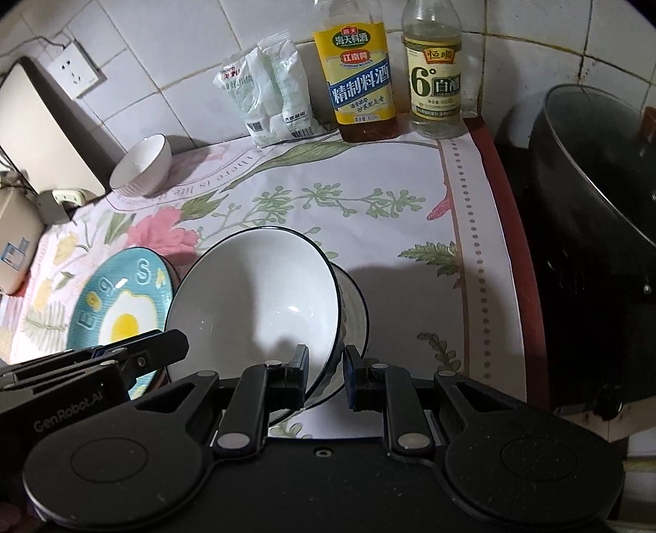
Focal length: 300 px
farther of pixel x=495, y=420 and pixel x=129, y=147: Pixel x=129, y=147.
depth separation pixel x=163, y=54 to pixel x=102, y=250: 4.8 inches.
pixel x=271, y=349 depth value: 7.3 inches.
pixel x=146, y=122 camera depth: 15.4 inches.
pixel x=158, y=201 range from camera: 16.1 inches.
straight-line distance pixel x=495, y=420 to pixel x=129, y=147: 24.5 inches.
